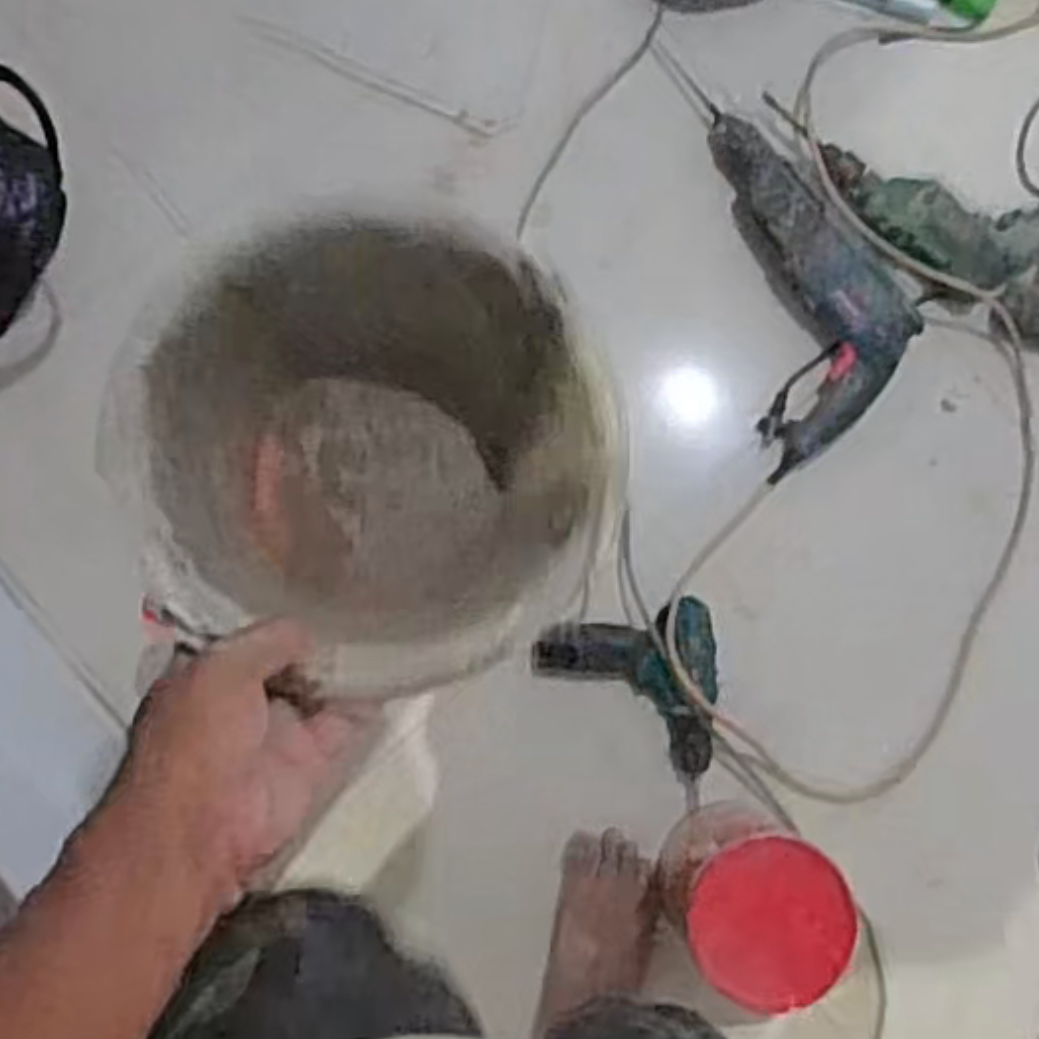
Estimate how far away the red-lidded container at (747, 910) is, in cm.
121.7
